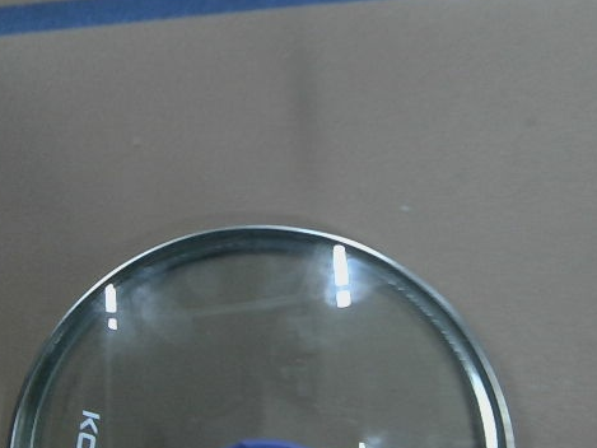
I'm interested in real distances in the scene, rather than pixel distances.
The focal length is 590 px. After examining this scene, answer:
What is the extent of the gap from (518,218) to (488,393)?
62 mm

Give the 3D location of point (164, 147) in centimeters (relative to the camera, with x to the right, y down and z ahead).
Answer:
(-4.6, -2.7, 20.3)

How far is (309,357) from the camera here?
0.203 meters

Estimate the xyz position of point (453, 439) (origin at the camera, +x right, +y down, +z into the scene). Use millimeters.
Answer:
(53, 75, 206)

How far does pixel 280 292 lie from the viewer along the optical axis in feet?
0.663

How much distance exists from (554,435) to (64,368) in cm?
17.3

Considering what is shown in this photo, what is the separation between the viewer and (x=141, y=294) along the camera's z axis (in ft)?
0.656

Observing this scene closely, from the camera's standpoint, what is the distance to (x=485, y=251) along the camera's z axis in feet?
0.688

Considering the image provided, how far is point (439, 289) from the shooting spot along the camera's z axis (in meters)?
0.209

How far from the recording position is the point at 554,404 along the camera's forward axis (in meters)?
0.212

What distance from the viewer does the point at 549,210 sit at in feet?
0.690

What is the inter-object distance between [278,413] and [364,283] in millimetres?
54

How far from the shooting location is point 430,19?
0.206 meters

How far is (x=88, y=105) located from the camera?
0.201m

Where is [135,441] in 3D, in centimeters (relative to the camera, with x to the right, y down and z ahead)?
(-5.6, 7.5, 20.0)

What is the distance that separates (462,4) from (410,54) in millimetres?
24

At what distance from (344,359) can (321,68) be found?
0.329 ft
